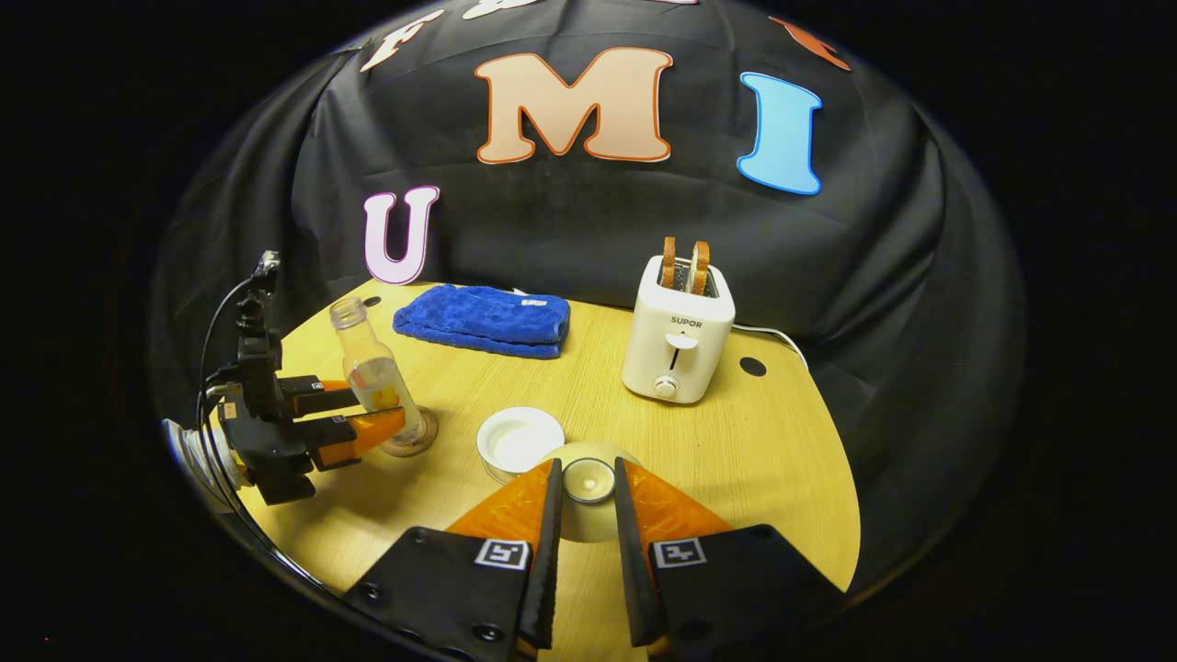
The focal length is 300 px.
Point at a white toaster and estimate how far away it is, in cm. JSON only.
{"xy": [684, 320], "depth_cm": 32.1}
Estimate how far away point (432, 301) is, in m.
0.532
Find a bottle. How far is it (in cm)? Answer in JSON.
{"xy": [370, 361], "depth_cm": 22.5}
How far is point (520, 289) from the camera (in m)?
0.671
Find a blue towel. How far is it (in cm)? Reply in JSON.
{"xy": [475, 318], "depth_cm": 51.1}
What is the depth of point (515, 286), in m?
0.670
